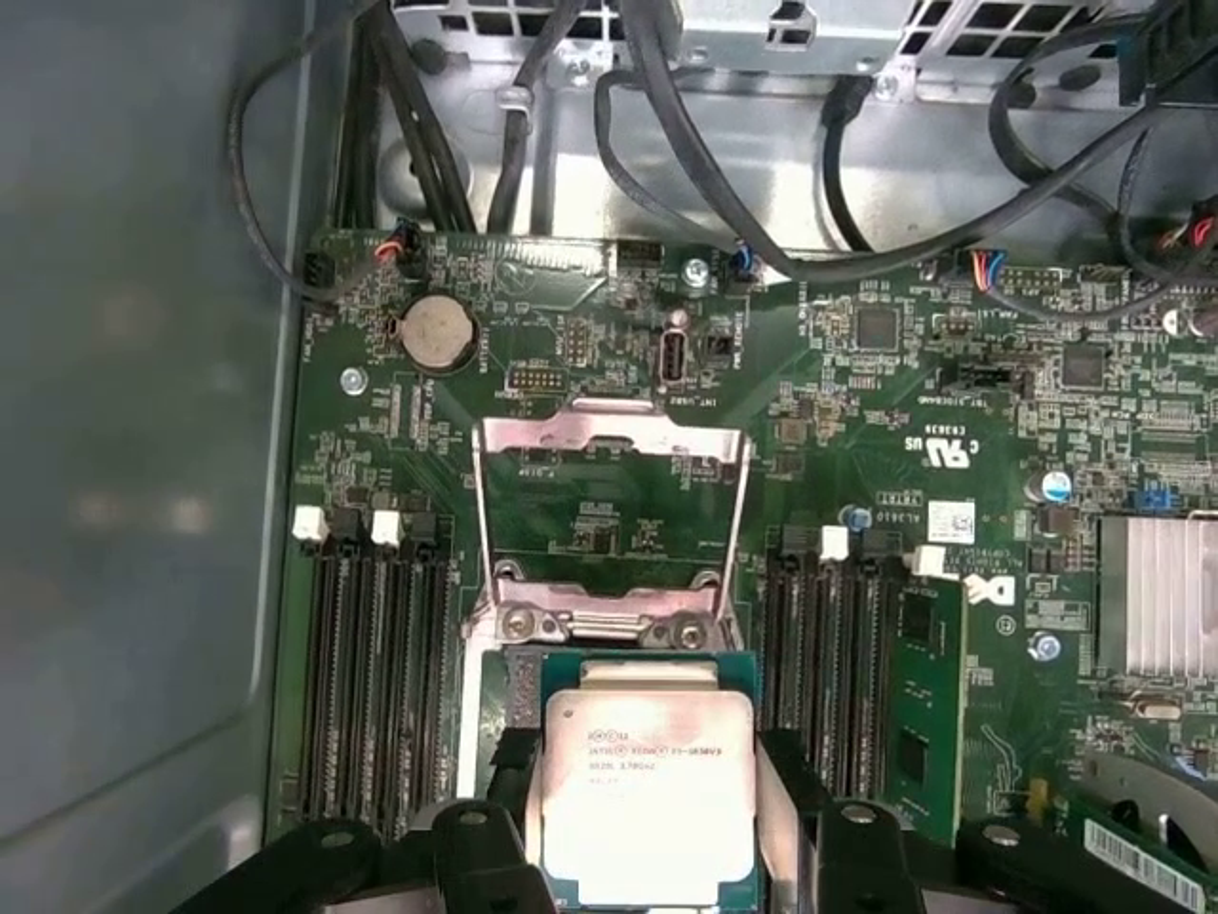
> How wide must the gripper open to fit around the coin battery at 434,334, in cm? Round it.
2 centimetres
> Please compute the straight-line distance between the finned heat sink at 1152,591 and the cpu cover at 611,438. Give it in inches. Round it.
6 inches
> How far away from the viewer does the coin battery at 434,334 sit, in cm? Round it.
21 centimetres
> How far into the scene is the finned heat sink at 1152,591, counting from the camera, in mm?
193 millimetres
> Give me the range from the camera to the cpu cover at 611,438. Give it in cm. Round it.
21 centimetres
